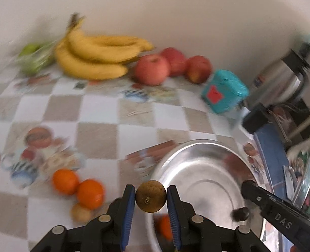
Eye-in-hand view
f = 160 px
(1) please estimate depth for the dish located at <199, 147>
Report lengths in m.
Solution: Looks like 0.242 meters.
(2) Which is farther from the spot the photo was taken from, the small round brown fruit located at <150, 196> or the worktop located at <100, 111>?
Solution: That's the worktop.
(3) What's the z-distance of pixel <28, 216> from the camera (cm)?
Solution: Depth: 12.4 centimeters.
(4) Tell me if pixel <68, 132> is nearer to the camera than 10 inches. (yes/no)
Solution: yes
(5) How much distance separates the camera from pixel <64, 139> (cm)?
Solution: About 20.5 centimeters.
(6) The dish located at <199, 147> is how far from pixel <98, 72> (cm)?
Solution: I'd say 23.1 centimeters.
